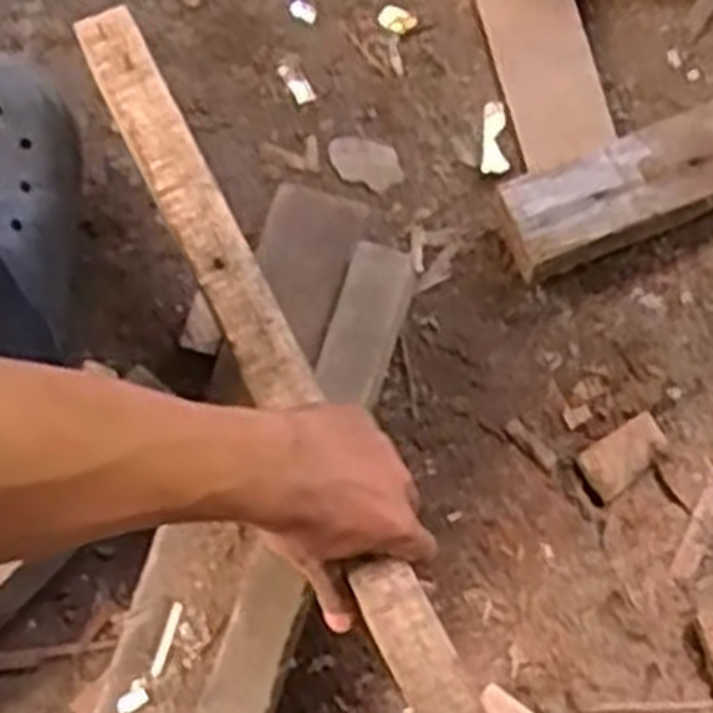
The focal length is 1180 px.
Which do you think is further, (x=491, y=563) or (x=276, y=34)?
(x=276, y=34)

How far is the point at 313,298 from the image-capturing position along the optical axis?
2.471 feet

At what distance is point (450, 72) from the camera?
846 millimetres

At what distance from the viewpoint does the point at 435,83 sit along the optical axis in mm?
846

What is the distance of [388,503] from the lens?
589 mm

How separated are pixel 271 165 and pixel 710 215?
301mm

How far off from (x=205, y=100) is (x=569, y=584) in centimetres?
41.4

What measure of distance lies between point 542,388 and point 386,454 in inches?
8.40

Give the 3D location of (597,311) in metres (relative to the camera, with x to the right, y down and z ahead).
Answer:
(0.164, -0.030, 0.802)

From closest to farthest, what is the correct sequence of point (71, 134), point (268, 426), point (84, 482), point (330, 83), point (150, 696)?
point (84, 482) < point (268, 426) < point (150, 696) < point (71, 134) < point (330, 83)

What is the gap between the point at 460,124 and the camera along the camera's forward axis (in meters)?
0.835

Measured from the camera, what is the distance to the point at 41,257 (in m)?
0.747

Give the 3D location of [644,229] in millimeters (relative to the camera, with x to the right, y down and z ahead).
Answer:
(187, -82, 769)

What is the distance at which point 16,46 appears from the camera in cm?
86.2

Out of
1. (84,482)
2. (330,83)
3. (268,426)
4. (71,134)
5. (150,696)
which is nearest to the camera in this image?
(84,482)

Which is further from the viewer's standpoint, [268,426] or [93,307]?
[93,307]

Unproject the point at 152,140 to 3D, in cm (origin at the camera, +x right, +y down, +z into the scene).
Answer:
(-11.5, -12.1, 70.0)

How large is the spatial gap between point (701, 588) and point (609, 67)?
1.196 ft

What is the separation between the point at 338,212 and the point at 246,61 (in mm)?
154

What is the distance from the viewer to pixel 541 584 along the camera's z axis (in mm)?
748

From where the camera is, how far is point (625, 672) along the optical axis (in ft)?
2.384

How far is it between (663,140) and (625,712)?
36.9 cm

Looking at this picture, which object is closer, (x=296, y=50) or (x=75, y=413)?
(x=75, y=413)
